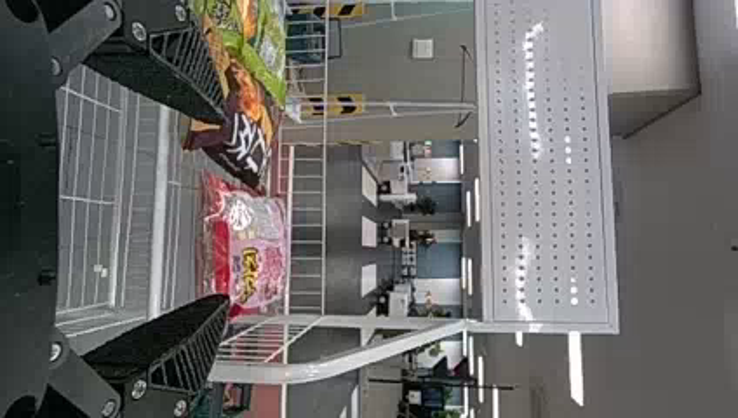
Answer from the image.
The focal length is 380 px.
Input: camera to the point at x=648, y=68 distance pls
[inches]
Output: Close to 81.9 in.
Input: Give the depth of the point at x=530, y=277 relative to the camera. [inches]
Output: About 22.1 in.
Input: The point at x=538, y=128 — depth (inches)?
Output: 22.7 in or so.
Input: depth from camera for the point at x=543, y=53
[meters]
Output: I'd say 0.583 m.
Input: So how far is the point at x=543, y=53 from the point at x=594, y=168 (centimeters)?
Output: Close to 19.4 cm.
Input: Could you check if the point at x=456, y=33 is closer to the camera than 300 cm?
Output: Yes.
